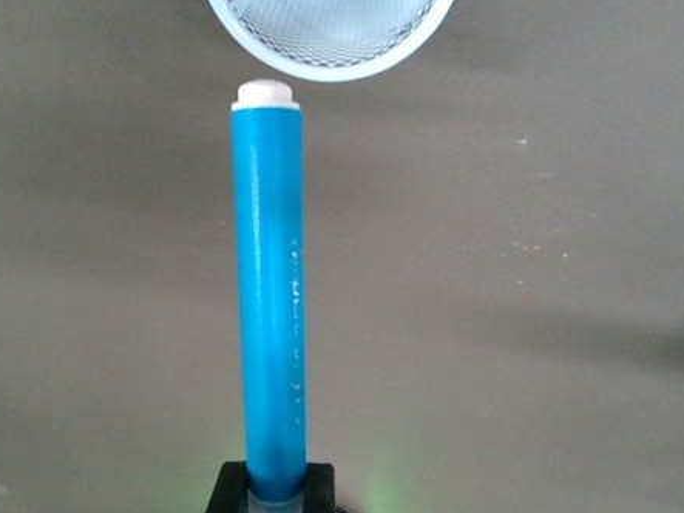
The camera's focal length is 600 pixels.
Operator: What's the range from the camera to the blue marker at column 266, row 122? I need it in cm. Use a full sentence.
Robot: Looking through the camera, the blue marker at column 266, row 122 is about 12.5 centimeters away.
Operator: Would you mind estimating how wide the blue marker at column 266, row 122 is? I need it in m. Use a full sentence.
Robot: The span of the blue marker at column 266, row 122 from edge to edge is 0.014 meters.
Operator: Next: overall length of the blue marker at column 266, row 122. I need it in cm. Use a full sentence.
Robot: The longest measurement of the blue marker at column 266, row 122 is around 9.8 centimeters.
